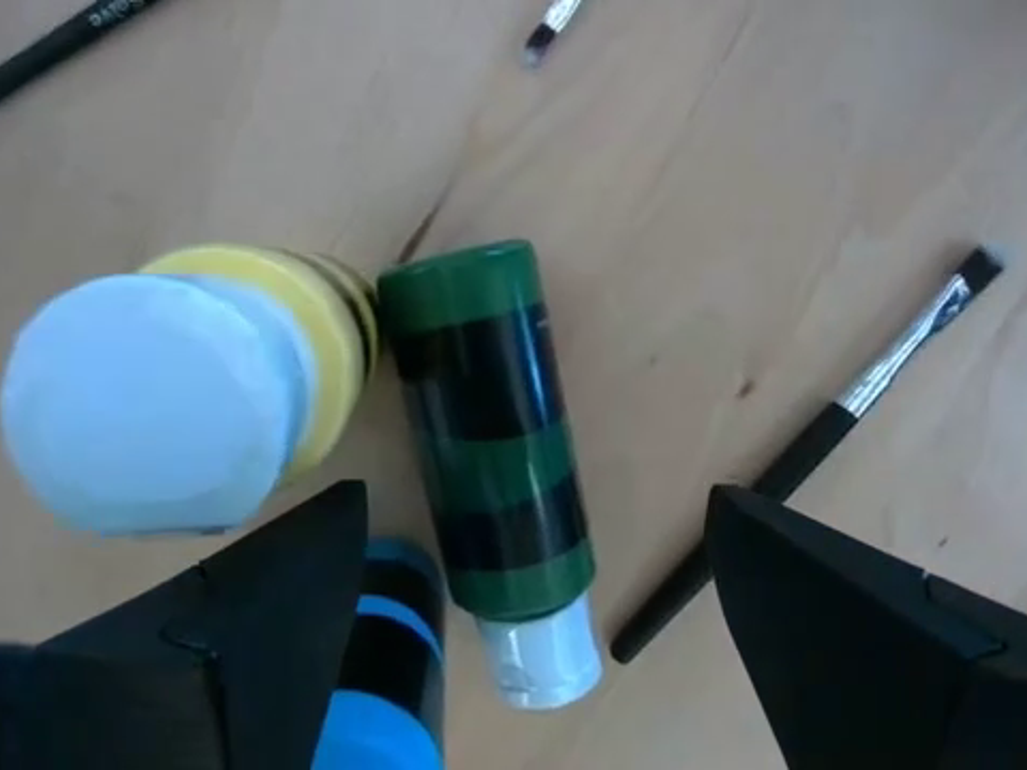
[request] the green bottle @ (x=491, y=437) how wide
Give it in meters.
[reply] 0.031 meters
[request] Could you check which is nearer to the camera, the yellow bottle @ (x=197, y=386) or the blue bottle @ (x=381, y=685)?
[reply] The yellow bottle
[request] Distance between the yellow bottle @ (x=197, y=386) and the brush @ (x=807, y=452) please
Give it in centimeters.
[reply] 15.0 centimeters
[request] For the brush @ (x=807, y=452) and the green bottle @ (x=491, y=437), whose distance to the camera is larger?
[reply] The brush
